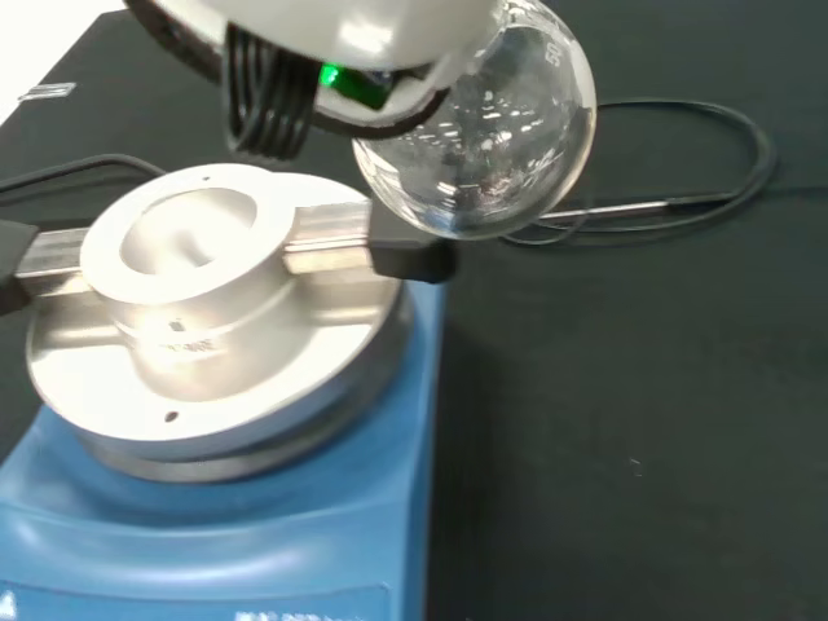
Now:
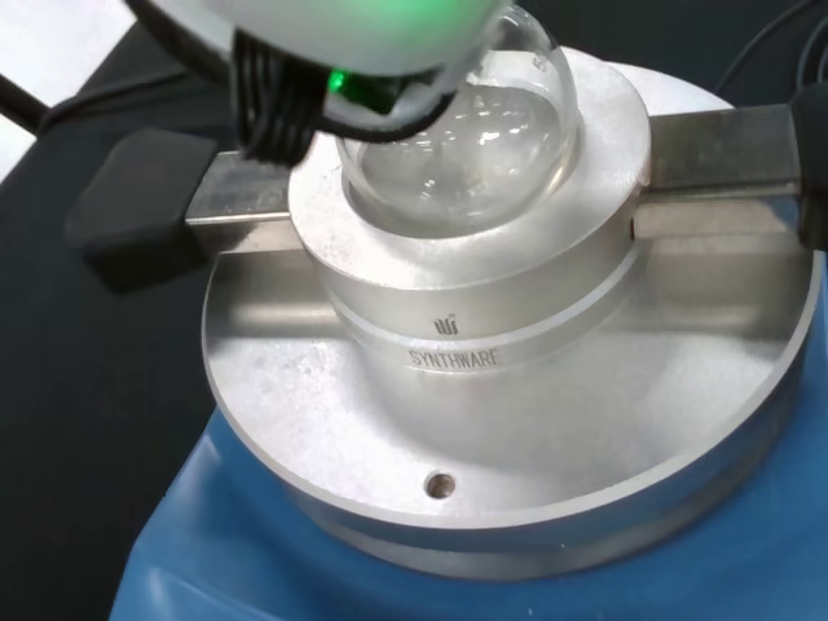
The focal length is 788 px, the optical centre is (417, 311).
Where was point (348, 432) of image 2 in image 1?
[121, 396]
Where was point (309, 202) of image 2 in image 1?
[95, 259]
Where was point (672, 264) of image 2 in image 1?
[320, 288]
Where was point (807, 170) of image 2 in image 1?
[369, 231]
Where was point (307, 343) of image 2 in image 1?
[97, 348]
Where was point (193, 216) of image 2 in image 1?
[20, 272]
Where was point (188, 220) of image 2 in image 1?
[16, 274]
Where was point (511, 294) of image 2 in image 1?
[213, 304]
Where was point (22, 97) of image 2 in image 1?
out of view
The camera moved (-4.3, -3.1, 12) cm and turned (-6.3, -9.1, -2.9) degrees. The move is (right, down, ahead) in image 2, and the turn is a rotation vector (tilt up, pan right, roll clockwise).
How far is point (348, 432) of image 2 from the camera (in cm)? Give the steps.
Match in image 1: (121, 396)
Lens distortion: small
Without the rotation = (121, 396) rotated by (6.3, 9.1, 2.9) degrees = (256, 296)
Shift in y = 296 - 432 = -136 px
Pixels from centre = 296 - 311 = -15 px
Depth = (focal length * move down - pixels from centre * move ahead) / shift = (788 * (-3.1) - (-15) * 12) / (-136) = (-2442.8 - (-180)) / (-136) = -2262.8 / (-136) = 16.6 cm
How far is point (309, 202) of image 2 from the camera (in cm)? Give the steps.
Match in image 1: (95, 259)
Lens distortion: small
Without the rotation = (95, 259) rotated by (6.3, 9.1, 2.9) degrees = (235, 163)
Shift in x = 235 - 309 = -74 px
Pixels from centre = 235 - 417 = -182 px
Depth = (focal length * move right - pixels from centre * move ahead) / shift = (788 * (-4.3) - (-182) * 12) / (-74) = (-3388.4 - (-2184)) / (-74) = -1204.4 / (-74) = 16.3 cm
